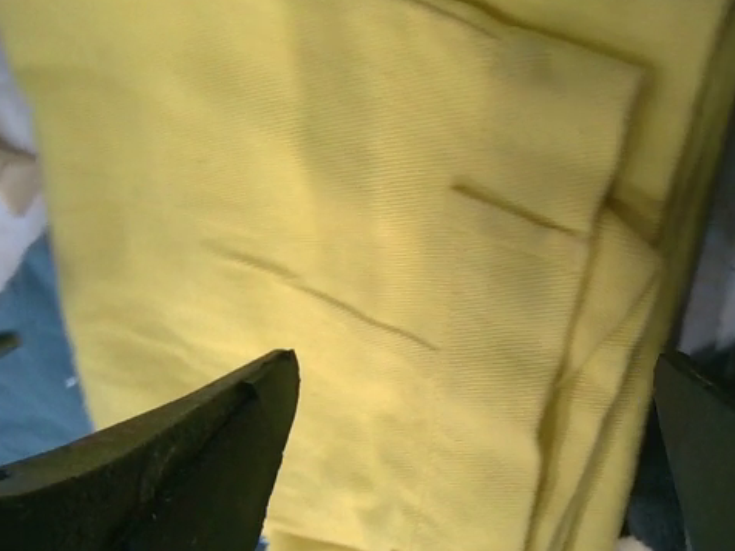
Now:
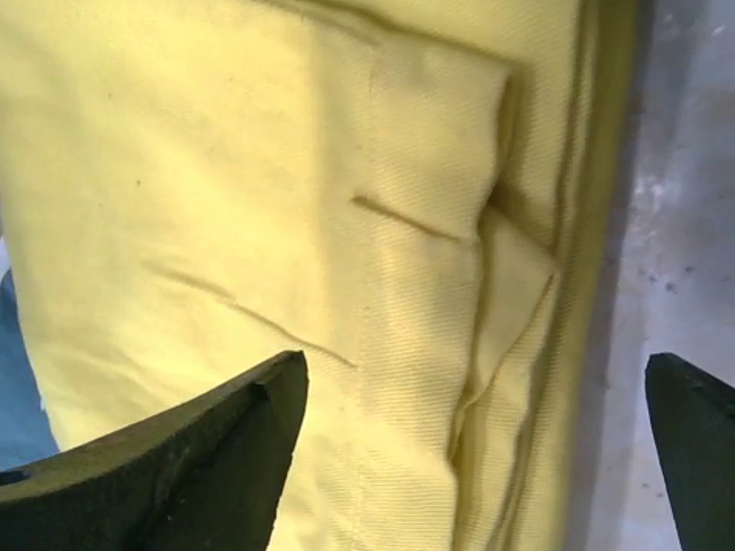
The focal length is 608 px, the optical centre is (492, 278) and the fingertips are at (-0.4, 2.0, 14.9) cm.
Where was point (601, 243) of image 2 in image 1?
[693, 237]
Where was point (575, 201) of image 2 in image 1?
[683, 199]
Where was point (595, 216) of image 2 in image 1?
[694, 212]
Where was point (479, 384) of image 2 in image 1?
[569, 369]
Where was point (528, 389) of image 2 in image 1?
[620, 375]
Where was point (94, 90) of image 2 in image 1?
[160, 66]
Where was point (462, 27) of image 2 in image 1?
[591, 26]
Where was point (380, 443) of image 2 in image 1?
[458, 422]
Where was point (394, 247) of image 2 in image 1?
[494, 236]
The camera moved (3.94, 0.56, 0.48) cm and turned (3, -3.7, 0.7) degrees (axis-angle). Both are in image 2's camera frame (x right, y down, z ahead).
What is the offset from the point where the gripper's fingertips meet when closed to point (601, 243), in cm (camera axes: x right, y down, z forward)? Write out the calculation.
Match in image 1: (693, 237)
Lens distortion: small
Without the rotation = (693, 237) rotated by (-3, 3.7, -0.7) degrees = (737, 266)
Shift in x = 737 − 601 = 136 px
Pixels from centre = 737 − 492 = 245 px
Depth = (focal length × move right − pixels from centre × move ahead) / shift = (608 × 3.94 − 245 × 0.48) / 136 = (2395.52 − 117.6) / 136 = 2277.92 / 136 = 16.7 cm
Right of the camera = (x − centre x) × depth / focal length = (601 − 492) × 16.7 / 608 = 3.0 cm
Down from the camera = (y − centre y) × depth / focal length = (243 − 278) × 16.7 / 608 = -1.0 cm
Offset = (right, down, depth) − fingertips = (3.0, -1.0, 16.7) − (-0.4, 2.0, 14.9) = (3.4, -3.0, 1.8) cm
Would closing now pinch that exact spot? no
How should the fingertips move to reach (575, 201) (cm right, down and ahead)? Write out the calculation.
Match in image 1: (683, 199)
Lens distortion: small
Without the rotation = (683, 199) rotated by (-3, 3.7, -0.7) degrees = (725, 227)
Shift in x = 725 − 575 = 150 px
Pixels from centre = 725 − 492 = 233 px
Depth = (focal length × move right − pixels from centre × move ahead) / shift = (608 × 3.94 − 233 × 0.48) / 150 = (2395.52 − 111.84) / 150 = 2283.68 / 150 = 15.2 cm
Right of the camera = (x − centre x) × depth / focal length = (575 − 492) × 15.2 / 608 = 2.1 cm
Down from the camera = (y − centre y) × depth / focal length = (201 − 278) × 15.2 / 608 = -1.9 cm
Offset = (right, down, depth) − fingertips = (2.1, -1.9, 15.2) − (-0.4, 2.0, 14.9) = (2.5, -3.9, 0.3) cm
Would closing now pinch that exact spot? no
